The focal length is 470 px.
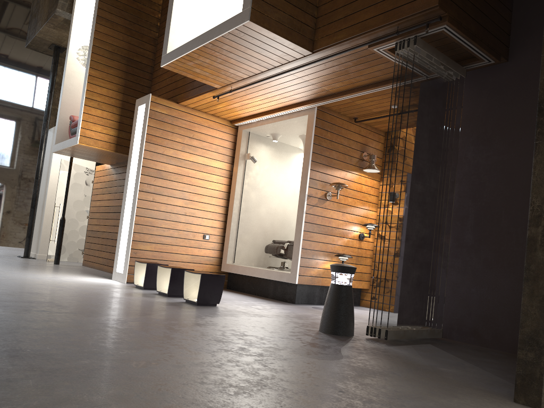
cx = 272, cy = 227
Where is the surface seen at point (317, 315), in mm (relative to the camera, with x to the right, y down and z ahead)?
(580, 1128, 6013)

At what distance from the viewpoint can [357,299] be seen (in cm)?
816

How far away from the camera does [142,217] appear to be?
7596 mm

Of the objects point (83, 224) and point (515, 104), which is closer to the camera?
point (515, 104)

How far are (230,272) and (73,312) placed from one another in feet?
14.1

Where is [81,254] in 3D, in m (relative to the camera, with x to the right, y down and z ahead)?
(-4.67, 0.65, 11.55)

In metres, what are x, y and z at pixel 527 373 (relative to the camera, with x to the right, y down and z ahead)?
(1.47, 0.84, 2.71)

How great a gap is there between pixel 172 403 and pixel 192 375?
0.49 meters

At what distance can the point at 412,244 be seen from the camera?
466cm

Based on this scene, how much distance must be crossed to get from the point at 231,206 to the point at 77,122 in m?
3.24

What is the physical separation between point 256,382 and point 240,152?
21.1ft

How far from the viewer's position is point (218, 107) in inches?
310

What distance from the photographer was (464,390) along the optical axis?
9.48 feet

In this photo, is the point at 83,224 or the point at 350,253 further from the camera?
the point at 83,224

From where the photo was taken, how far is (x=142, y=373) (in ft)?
8.04

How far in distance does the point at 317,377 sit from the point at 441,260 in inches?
108

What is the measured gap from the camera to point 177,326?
13.1ft

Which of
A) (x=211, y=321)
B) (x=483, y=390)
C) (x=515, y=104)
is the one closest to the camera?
(x=483, y=390)

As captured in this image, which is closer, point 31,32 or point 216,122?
point 216,122

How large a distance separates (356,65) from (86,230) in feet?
27.8

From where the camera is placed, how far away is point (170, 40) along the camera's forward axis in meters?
6.30

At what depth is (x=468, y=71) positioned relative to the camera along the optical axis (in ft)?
17.8

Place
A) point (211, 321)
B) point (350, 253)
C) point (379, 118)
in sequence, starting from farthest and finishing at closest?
point (350, 253)
point (379, 118)
point (211, 321)
